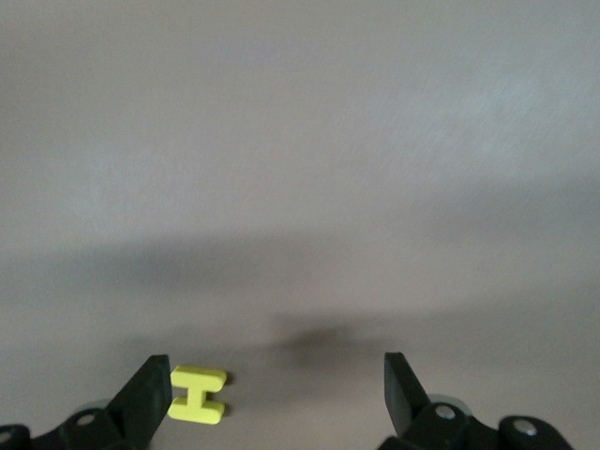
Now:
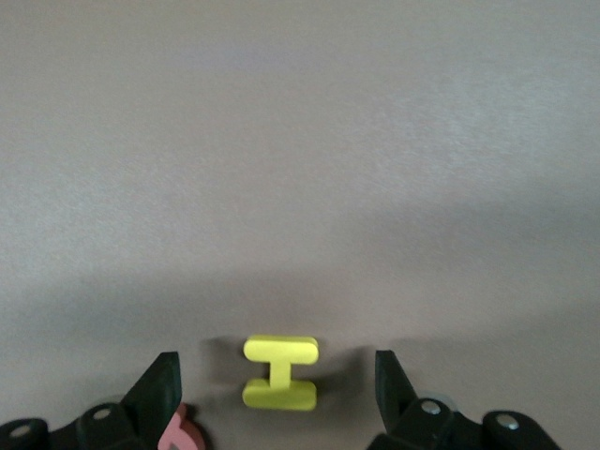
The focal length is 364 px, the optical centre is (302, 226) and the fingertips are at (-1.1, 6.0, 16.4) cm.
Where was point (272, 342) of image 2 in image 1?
[191, 373]
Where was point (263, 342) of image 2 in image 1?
[185, 373]
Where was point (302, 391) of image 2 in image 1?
[210, 410]
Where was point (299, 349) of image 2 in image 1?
[210, 380]
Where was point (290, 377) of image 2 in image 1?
[201, 399]
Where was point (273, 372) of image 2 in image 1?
[190, 395]
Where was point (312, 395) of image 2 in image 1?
[217, 414]
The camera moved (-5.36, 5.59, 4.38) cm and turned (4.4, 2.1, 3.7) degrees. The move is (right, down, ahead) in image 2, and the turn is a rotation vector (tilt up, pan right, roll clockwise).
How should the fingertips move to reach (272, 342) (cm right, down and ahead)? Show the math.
Same point in image 1: (191, 373)
Lens distortion: small
With the camera's turn undone = (191, 373) rotated by (-4.4, -2.1, -3.7) degrees = (183, 416)
Shift in x = 183 - 272 = -89 px
Pixels from centre = 183 - 302 = -119 px
Depth = (focal length * move right - pixels from centre * move ahead) / shift = (364 * (-5.36) - (-119) * 4.38) / (-89) = (-1951.04 - (-521.22)) / (-89) = -1429.82 / (-89) = 16.1 cm
Right of the camera = (x - centre x) * depth / focal length = (272 - 302) * 16.1 / 364 = -1.3 cm
Down from the camera = (y - centre y) * depth / focal length = (342 - 226) * 16.1 / 364 = 5.1 cm
Offset = (right, down, depth) - fingertips = (-1.3, 5.1, 16.1) - (-1.1, 6.0, 16.4) = (-0.2, -0.9, -0.3) cm
Between the fingers? yes
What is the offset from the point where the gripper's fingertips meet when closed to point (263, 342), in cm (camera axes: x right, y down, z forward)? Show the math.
Same point in image 1: (185, 373)
Lens distortion: small
With the camera's turn undone = (185, 373) rotated by (-4.4, -2.1, -3.7) degrees = (177, 417)
Shift in x = 177 - 263 = -86 px
Pixels from centre = 177 - 302 = -125 px
Depth = (focal length * move right - pixels from centre * move ahead) / shift = (364 * (-5.36) - (-125) * 4.38) / (-86) = (-1951.04 - (-547.5)) / (-86) = -1403.54 / (-86) = 16.3 cm
Right of the camera = (x - centre x) * depth / focal length = (263 - 302) * 16.3 / 364 = -1.7 cm
Down from the camera = (y - centre y) * depth / focal length = (342 - 226) * 16.3 / 364 = 5.2 cm
Offset = (right, down, depth) - fingertips = (-1.7, 5.2, 16.3) - (-1.1, 6.0, 16.4) = (-0.6, -0.8, -0.1) cm
Between the fingers? yes
